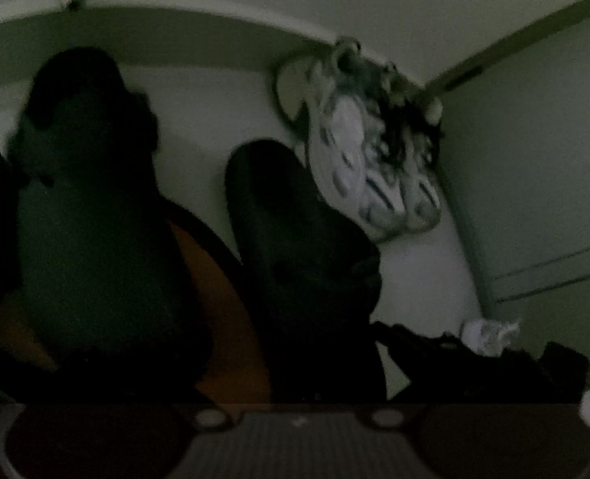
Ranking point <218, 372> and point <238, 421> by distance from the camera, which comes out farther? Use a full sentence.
Of the pair point <218, 372> and point <238, 421>, the one farther out is point <218, 372>.

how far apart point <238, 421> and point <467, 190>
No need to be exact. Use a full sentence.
As the crow flies, point <238, 421> to point <467, 190> is 639 mm.

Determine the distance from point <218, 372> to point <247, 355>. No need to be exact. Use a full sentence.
distance from point <218, 372> to point <247, 355> is roughly 27 mm

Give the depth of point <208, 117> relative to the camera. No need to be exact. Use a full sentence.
The depth of point <208, 117> is 288 mm.

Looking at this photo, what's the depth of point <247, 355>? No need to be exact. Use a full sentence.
From the viewpoint of this photo, point <247, 355> is 211 mm away.

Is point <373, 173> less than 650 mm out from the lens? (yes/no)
yes

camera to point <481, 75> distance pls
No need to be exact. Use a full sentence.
From the lens, point <481, 75> is about 473 mm away.

